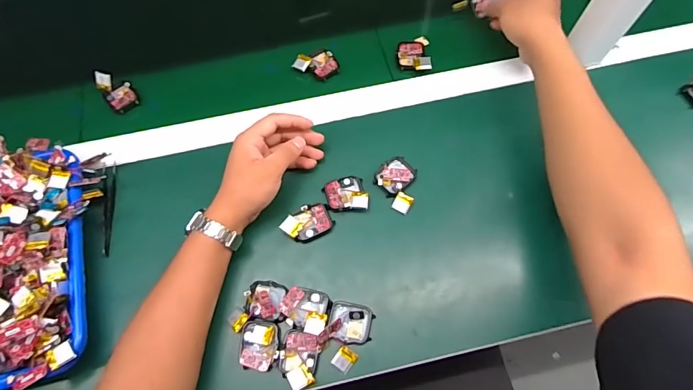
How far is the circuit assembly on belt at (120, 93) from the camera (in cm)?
53.3
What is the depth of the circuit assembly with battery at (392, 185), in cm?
48.4
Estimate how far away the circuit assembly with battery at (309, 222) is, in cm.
46.5
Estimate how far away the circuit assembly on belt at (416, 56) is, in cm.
55.8
